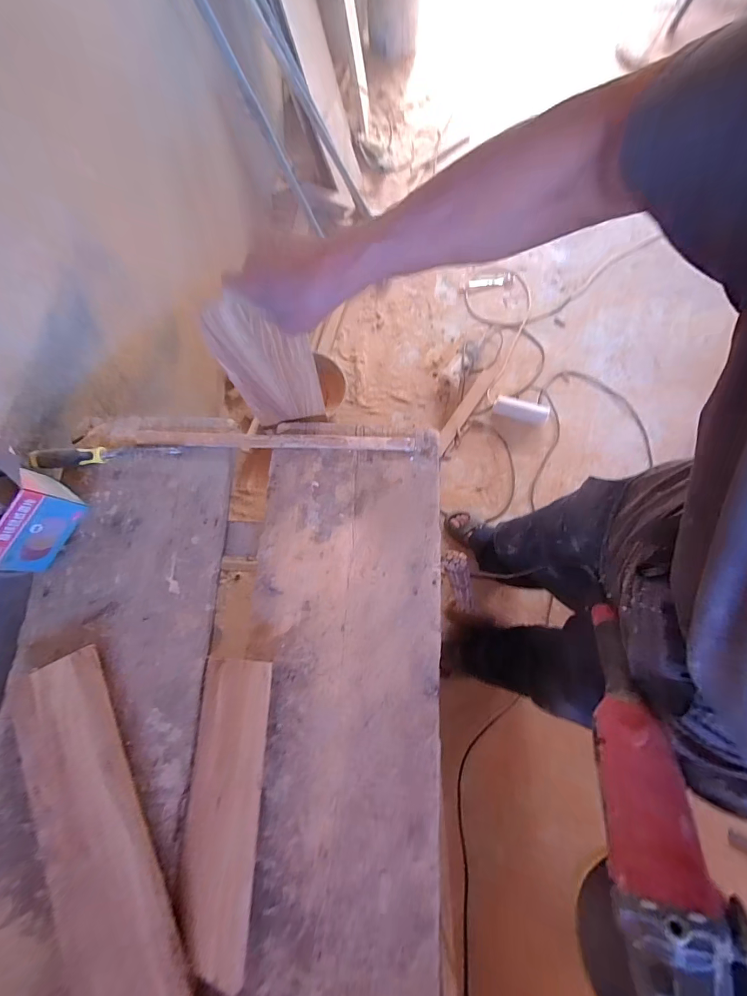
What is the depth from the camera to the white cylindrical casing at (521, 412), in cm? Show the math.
Edges: (492, 405), (549, 418)
Physical size across the line of sight ~ 21.3 cm
Size in the image = sqrt((549 - 492)**2 + (418 - 405)**2) = 58 px
Focal length ~ 380 px
Distance = focal length * physical size / size in the image = 380 * 21.3 / 58 = 139.6 cm
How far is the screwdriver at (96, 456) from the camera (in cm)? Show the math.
Edges: (29, 459), (181, 452)
Physical size across the line of sight ~ 26.4 cm
Size in the image = sqrt((181 - 29)**2 + (459 - 452)**2) = 152 px
Distance = focal length * physical size / size in the image = 380 * 26.4 / 152 = 66.0 cm
